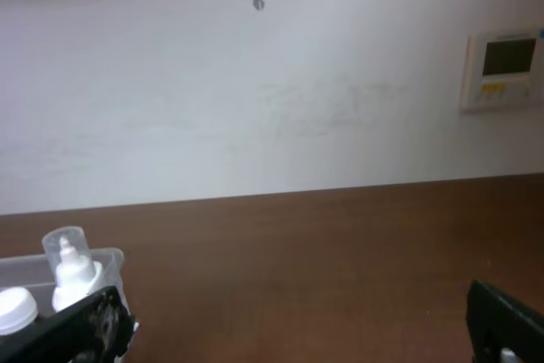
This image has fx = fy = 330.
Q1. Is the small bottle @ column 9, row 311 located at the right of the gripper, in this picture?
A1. no

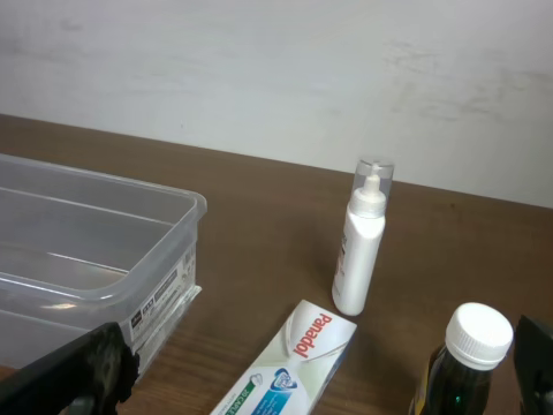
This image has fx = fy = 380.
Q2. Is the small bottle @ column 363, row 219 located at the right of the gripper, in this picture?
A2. yes

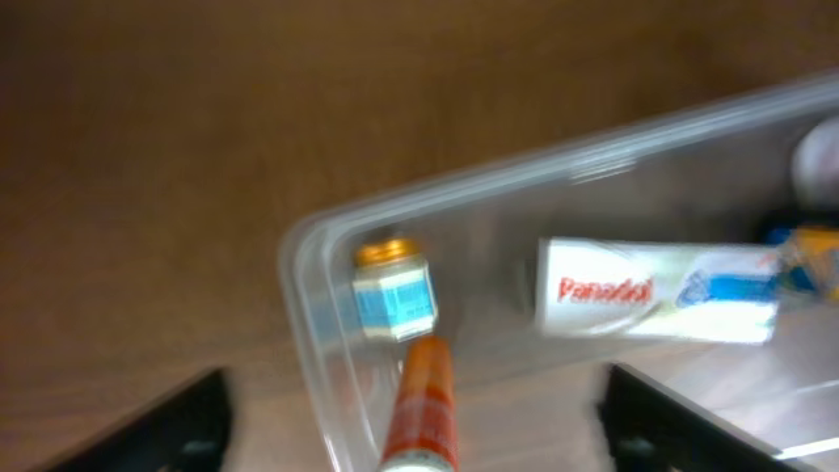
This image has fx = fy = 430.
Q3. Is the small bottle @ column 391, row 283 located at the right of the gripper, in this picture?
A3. no

